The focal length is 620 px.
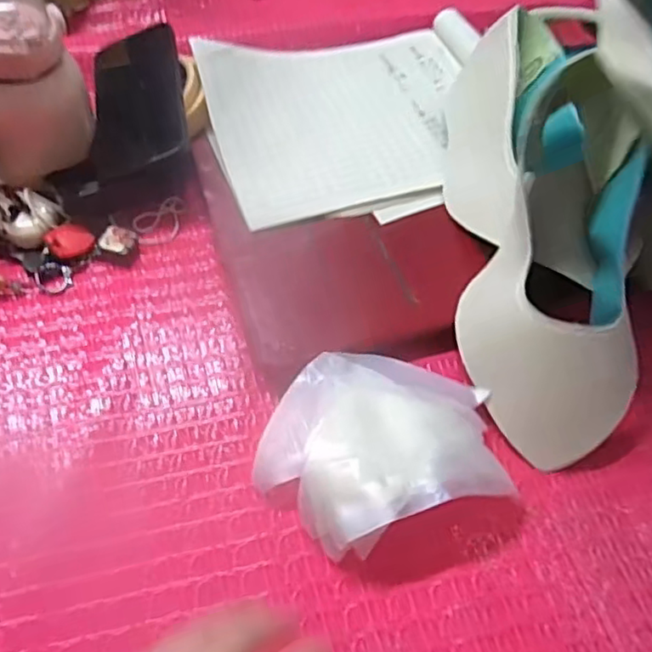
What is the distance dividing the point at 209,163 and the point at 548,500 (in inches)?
14.31

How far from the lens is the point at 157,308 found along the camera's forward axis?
45.7cm

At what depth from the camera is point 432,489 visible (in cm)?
36.1

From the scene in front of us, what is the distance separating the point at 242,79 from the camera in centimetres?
55.4

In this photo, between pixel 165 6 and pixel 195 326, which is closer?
pixel 195 326

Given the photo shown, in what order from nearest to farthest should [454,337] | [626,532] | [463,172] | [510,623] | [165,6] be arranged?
[510,623] < [626,532] < [454,337] < [463,172] < [165,6]

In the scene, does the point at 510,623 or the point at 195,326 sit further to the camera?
the point at 195,326

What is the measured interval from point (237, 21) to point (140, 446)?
1.439ft

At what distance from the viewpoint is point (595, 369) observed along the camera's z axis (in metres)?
0.409

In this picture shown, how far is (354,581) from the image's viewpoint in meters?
0.362

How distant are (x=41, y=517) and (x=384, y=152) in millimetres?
392

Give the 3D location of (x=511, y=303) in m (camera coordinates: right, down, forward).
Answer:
(0.121, -0.014, 0.427)

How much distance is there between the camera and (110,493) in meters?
0.370

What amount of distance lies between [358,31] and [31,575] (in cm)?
56.7

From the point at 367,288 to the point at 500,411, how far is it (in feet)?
0.430

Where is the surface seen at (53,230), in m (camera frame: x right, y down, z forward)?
(-0.208, -0.072, 0.461)

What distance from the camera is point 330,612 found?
349mm

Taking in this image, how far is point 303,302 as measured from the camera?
1.500 ft

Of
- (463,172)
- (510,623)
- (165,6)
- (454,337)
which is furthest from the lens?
(165,6)

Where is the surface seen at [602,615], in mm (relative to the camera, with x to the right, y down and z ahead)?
(161, 170, 370)

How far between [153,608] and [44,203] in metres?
0.311

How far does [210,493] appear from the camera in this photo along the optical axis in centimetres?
38.2

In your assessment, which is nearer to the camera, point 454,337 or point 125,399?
point 125,399
